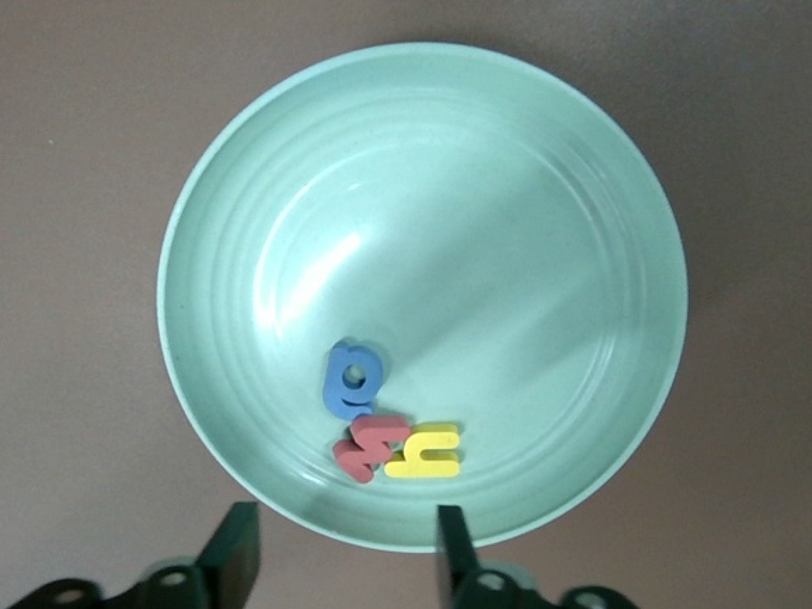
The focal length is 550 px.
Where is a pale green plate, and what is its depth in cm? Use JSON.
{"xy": [490, 211], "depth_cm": 21.1}
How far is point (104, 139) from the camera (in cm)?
21.8
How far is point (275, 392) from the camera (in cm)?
23.9
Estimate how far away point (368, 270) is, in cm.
22.2
